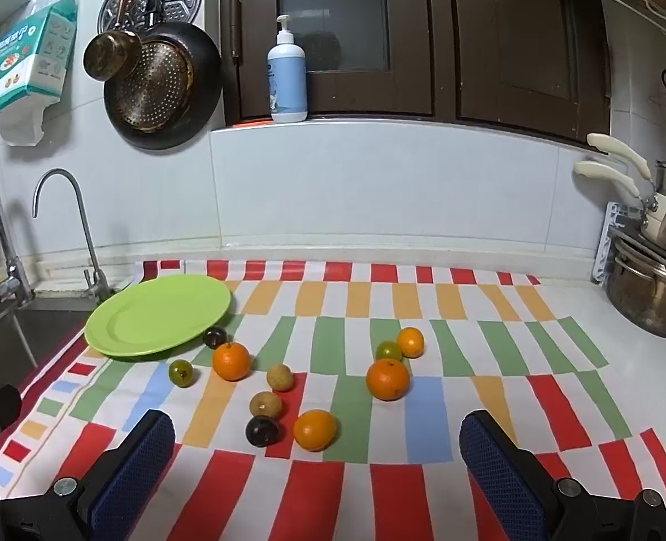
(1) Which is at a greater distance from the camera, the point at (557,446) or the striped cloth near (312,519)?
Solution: That's the point at (557,446).
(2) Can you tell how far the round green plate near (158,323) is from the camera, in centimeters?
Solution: It's roughly 43.1 centimeters from the lens.
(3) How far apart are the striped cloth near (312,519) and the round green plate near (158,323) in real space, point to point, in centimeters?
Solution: Approximately 34.3 centimeters.
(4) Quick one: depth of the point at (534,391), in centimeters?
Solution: It's about 30.6 centimeters away.
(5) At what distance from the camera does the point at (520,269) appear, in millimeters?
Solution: I'd estimate 562 millimeters.
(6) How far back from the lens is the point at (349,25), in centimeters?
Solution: Maybe 50.3 centimeters.
